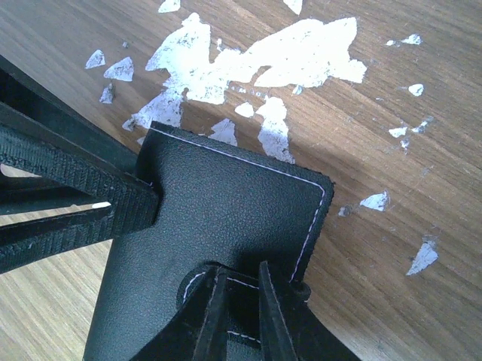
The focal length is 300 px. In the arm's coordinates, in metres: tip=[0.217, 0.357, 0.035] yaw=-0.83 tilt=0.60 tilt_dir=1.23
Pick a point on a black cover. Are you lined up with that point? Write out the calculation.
Black cover: at (239, 208)
Going straight down, the gripper lands at: (243, 282)
Error right in the picture ≈ -0.001 m
Error up in the picture ≈ 0.024 m
Picture right, in the arm's axes = (cos(yaw), sin(yaw)) = (cos(-0.83), sin(-0.83)) = (0.675, -0.738)
Picture up, in the arm's axes = (-sin(yaw), cos(yaw)) = (0.738, 0.675)
Move = error right * picture right + error up * picture up = -0.001 * (0.675, -0.738) + 0.024 * (0.738, 0.675) = (0.017, 0.017) m
Goal = tip + move = (0.217, 0.357) + (0.017, 0.017) = (0.234, 0.374) m
Distance to move = sqrt(0.017^2 + 0.017^2) = 0.024 m
Lined up (within 0.02 m)? 0.024 >= 0.02, so no
